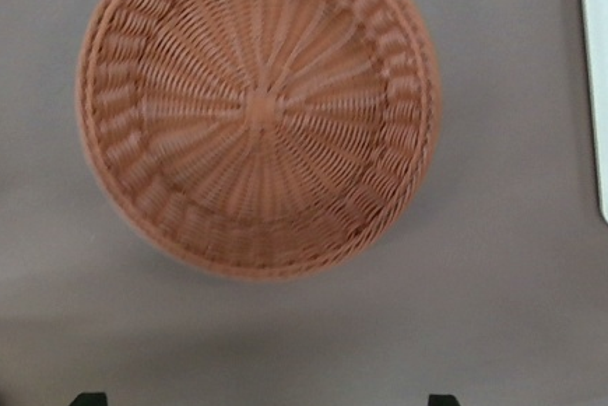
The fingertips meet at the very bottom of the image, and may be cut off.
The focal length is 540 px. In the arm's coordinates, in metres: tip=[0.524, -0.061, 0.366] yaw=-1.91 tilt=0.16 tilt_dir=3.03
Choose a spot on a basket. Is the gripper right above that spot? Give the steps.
Basket: pixel (257, 88)
Spot straight below the gripper: (282, 164)
Gap right in the picture ≈ -0.020 m
Gap up in the picture ≈ 0.067 m
Picture right, in the arm's axes = (cos(yaw), sin(yaw)) = (cos(-1.91), sin(-1.91)) = (-0.333, -0.943)
Picture up, in the arm's axes = (-sin(yaw), cos(yaw)) = (0.943, -0.333)
Move = gap right × picture right + gap up × picture up = -0.020 × (-0.333, -0.943) + 0.067 × (0.943, -0.333) = (0.070, -0.003) m
Goal = tip + move = (0.524, -0.061) + (0.070, -0.003) = (0.594, -0.064) m
Length of the move = √(0.070² + (-0.003)²) = 0.070 m
Lined up (within 0.02 m)? 0.070 ≥ 0.02, so no
